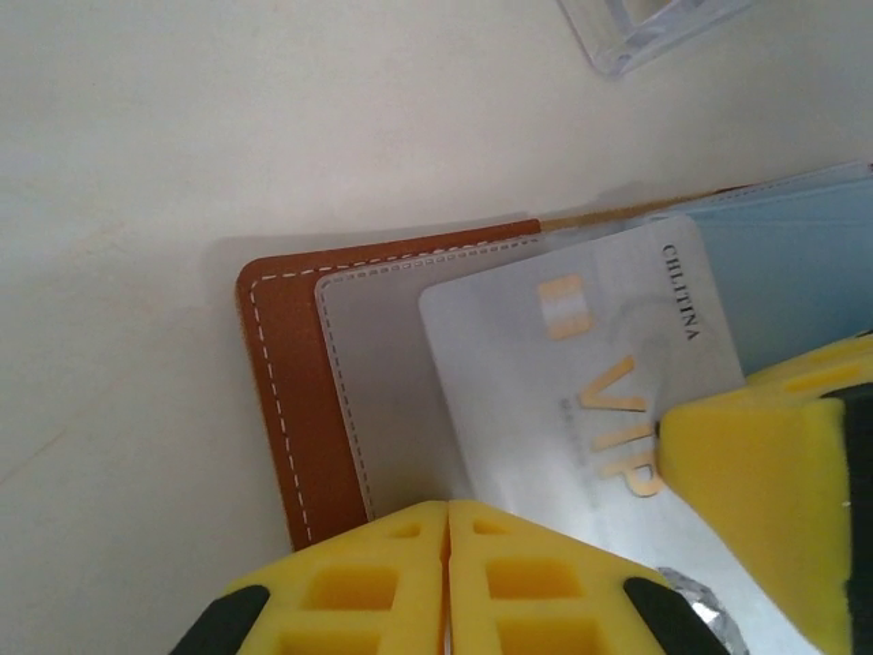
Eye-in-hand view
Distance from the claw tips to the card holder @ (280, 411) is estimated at 3.5 cm.
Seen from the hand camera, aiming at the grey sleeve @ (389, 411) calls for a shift up.
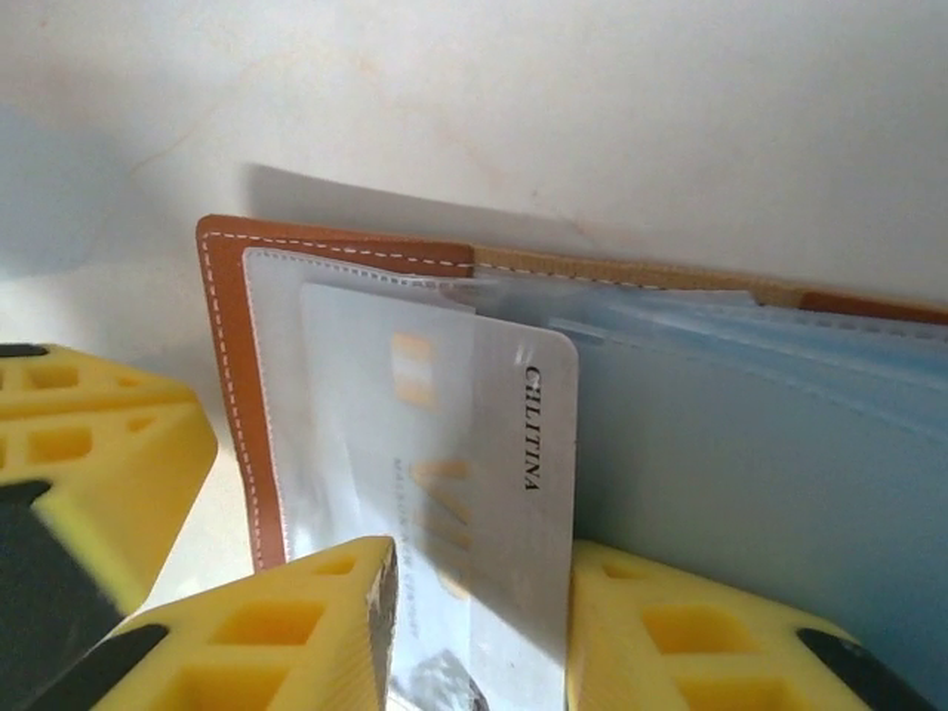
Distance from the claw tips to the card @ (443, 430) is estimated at 2.4 cm.
